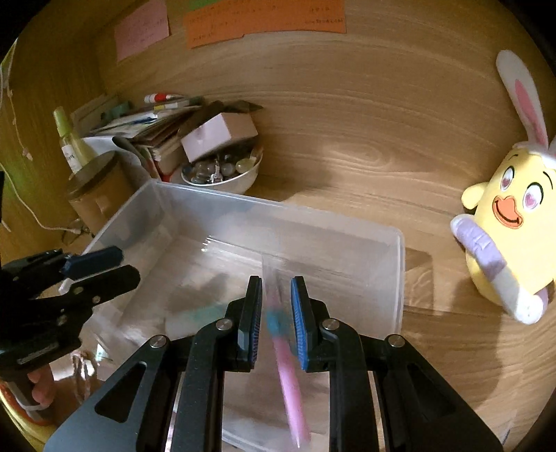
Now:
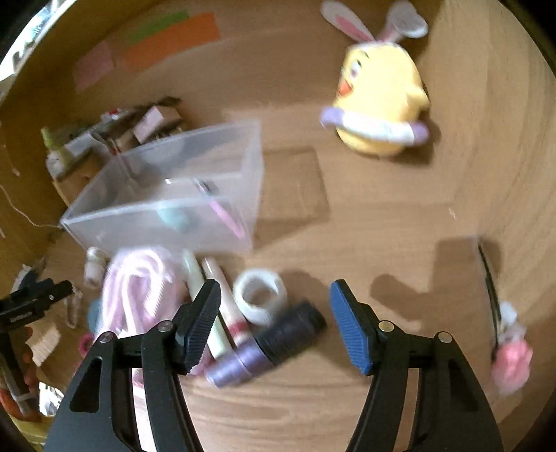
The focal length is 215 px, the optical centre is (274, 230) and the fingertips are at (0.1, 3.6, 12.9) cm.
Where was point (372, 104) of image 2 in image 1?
[529, 260]
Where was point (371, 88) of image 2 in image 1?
[538, 238]
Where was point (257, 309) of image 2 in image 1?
out of view
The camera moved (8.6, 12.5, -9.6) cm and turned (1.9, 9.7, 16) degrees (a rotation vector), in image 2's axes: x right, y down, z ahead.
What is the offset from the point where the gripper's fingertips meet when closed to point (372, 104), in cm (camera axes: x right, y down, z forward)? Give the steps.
Same point in image 1: (529, 260)
Lens distortion: too large to triangulate
Depth by eye ≈ 21.1 cm
Right of the camera ≈ 12.1 cm
Down from the camera ≈ -15.6 cm
Offset = (right, down, depth) − fingertips = (12.1, -15.6, 21.1) − (0.1, 3.6, 12.9) = (12.0, -19.2, 8.2) cm
Between the fingers? no
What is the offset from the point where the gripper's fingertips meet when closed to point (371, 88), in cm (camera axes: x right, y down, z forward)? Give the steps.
Same point in image 1: (538, 238)
Lens distortion: too large to triangulate
Depth by eye ≈ 20.3 cm
Right of the camera ≈ 12.1 cm
Down from the camera ≈ -17.7 cm
Offset = (right, down, depth) − fingertips = (12.1, -17.7, 20.3) − (0.1, 3.6, 12.9) = (12.0, -21.3, 7.4) cm
Between the fingers? no
